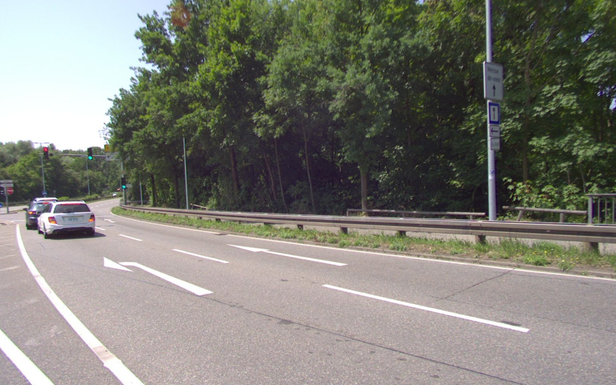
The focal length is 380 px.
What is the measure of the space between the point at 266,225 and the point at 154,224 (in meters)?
10.8

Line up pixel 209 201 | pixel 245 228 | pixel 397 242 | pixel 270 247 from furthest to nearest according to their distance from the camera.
pixel 209 201 → pixel 245 228 → pixel 270 247 → pixel 397 242

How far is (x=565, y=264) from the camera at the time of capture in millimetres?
7209

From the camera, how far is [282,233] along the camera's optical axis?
1303 centimetres

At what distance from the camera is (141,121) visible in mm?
29287

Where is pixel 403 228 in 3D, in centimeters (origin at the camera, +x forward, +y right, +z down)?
(993, 241, 89)

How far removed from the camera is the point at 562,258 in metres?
7.53

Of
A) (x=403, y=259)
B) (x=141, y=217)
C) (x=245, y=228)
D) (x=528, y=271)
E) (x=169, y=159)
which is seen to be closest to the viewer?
(x=528, y=271)

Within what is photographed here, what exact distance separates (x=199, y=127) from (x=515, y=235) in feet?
49.0

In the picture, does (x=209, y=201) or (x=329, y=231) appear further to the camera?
(x=209, y=201)

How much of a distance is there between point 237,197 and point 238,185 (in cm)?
84

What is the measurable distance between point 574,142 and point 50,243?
16.8 metres

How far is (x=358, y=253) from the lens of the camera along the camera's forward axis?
9.70 m

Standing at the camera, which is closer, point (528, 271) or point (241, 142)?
point (528, 271)

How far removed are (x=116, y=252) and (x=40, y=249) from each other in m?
3.10

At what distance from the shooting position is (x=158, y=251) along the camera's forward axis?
10585mm

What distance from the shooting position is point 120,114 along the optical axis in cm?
2908

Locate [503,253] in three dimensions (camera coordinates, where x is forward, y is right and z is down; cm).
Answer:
(813, 400, 121)

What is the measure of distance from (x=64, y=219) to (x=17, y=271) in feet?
21.8

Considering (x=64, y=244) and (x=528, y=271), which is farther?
(x=64, y=244)

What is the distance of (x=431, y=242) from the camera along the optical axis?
9554mm

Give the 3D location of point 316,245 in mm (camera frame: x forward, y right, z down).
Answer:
(11376, 233, 1551)

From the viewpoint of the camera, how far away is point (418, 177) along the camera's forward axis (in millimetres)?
15936
